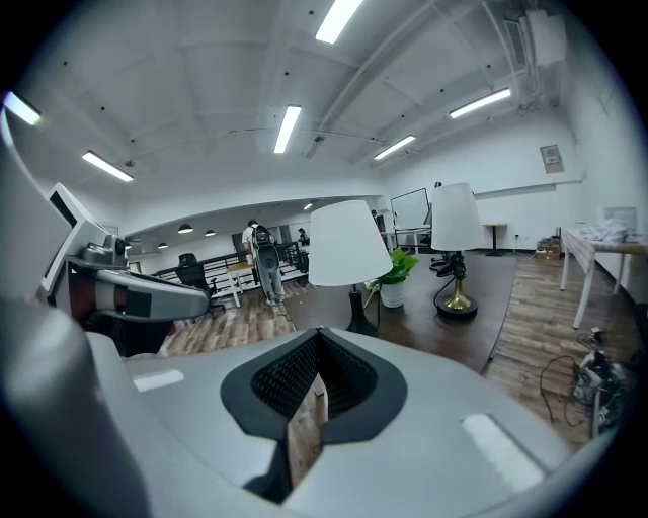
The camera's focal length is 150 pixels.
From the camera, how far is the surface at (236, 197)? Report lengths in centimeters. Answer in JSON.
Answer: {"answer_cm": 318.5}
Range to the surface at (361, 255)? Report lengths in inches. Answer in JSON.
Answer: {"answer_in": 11.9}
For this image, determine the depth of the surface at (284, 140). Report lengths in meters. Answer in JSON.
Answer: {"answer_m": 2.221}
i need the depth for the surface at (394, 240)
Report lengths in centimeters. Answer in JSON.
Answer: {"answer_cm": 433.8}
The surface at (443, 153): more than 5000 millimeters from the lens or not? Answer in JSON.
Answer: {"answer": false}
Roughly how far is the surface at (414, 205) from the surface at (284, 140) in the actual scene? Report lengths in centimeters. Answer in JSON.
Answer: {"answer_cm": 302.8}
